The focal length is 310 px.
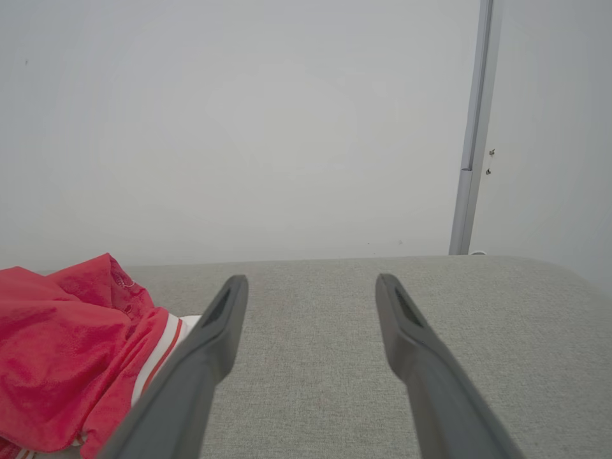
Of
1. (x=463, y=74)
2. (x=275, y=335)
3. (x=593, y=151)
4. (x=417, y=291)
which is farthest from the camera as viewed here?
(x=593, y=151)

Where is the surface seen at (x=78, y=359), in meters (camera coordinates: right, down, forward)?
(-0.167, 0.095, 0.226)

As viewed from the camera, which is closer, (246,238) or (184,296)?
(184,296)

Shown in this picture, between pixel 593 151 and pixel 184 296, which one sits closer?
pixel 184 296

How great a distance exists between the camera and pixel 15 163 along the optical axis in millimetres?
600

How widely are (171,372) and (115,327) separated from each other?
0.21m

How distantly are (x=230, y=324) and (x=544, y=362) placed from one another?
0.30m

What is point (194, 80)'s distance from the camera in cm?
54.6

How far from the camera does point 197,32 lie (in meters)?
0.52

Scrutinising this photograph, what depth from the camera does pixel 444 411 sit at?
0.205 feet

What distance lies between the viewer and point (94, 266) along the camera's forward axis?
0.986ft

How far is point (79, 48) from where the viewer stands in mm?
526

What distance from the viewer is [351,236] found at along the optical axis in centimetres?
65.4

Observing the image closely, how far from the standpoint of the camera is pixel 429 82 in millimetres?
542

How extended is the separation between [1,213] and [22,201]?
0.210ft

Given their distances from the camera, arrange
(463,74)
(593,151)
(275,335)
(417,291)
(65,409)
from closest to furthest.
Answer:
(65,409) → (275,335) → (417,291) → (463,74) → (593,151)

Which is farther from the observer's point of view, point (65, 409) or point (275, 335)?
point (275, 335)

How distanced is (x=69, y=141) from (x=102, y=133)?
0.07m

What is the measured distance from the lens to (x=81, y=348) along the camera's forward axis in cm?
23.2

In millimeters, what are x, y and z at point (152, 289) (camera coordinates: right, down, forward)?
(-212, 82, 431)

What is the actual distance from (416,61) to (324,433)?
55.5 centimetres

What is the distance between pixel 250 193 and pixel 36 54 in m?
0.44

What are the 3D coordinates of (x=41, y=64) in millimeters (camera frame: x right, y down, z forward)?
(-469, -292, 535)
